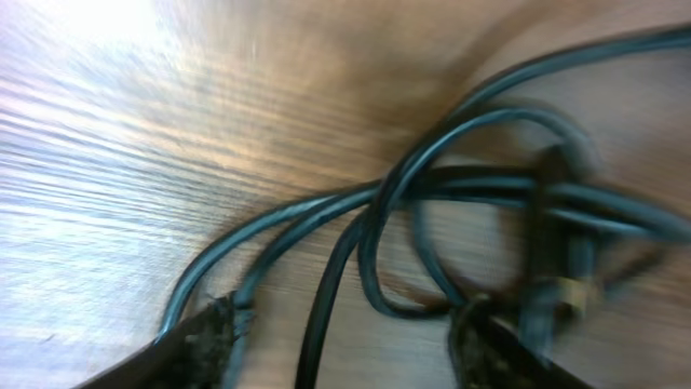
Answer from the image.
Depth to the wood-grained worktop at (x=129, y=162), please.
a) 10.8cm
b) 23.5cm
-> a
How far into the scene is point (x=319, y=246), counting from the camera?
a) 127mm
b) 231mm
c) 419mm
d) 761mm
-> a
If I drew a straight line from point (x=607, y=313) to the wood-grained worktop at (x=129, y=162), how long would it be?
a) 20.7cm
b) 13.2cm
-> a
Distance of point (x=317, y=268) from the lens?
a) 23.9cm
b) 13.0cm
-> b
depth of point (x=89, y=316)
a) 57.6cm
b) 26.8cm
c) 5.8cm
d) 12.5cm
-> d
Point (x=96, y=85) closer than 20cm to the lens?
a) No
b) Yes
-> b
